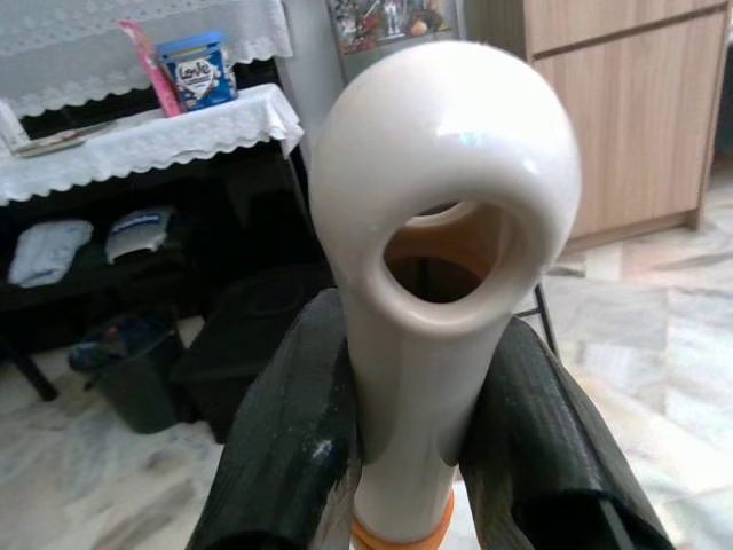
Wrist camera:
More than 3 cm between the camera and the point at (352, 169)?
yes
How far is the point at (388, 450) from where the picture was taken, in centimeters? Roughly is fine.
I'd say 8 cm.
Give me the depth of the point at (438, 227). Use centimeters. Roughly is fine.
Somewhere near 7 cm.
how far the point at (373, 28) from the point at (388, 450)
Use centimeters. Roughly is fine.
roughly 159 cm
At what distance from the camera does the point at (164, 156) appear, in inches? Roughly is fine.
Somewhere near 47 in.
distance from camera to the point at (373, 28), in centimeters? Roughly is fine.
The camera is 145 cm from the point at (373, 28).
